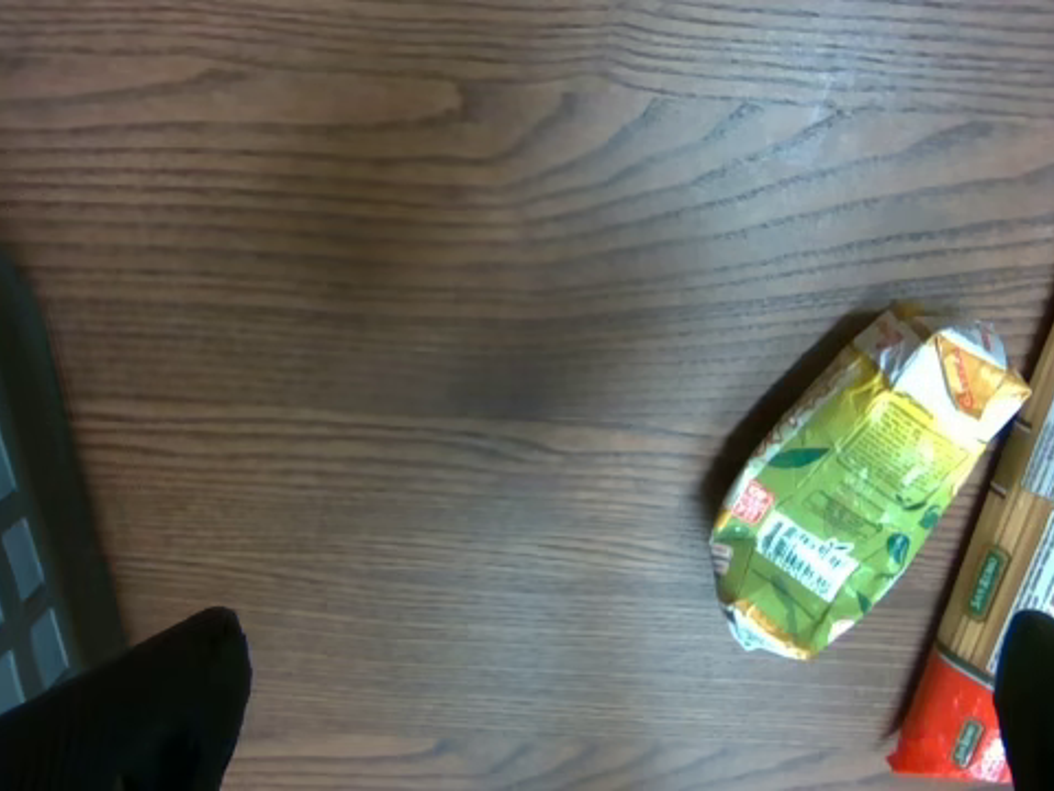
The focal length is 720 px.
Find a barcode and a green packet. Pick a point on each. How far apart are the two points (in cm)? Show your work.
Barcode: pixel (815, 561), depth ≈ 26.2 cm
Green packet: pixel (859, 464), depth ≈ 24.4 cm
Offset in the image plane ≈ 3.8 cm
Depth offset = 26.2 − 24.4 = 1.8 cm
Total distance = √(offset in the image plane² + depth offset²) = √(3.8² + 1.8²) = 4.2 cm
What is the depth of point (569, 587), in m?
0.313
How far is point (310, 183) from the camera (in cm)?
25.7
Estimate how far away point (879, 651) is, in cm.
32.6
